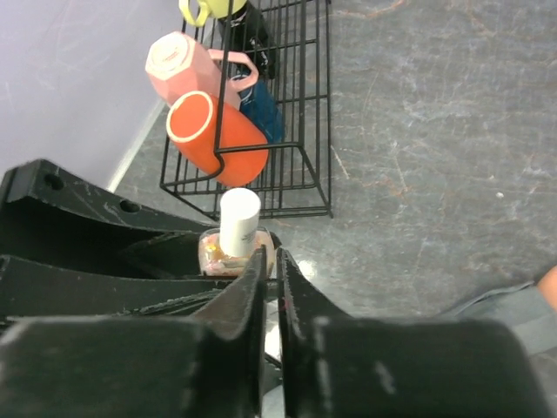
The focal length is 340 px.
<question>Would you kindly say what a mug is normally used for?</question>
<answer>Drinking hot beverages</answer>
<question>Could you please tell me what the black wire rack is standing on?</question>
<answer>The black wire rack is standing on the grey floor.</answer>
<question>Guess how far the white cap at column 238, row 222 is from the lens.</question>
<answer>Roughly 13.2 centimeters from the viewpoint.</answer>
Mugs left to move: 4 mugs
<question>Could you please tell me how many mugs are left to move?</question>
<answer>There are 4 mugs left to move.</answer>
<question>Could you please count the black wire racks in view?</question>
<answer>One wire rack</answer>
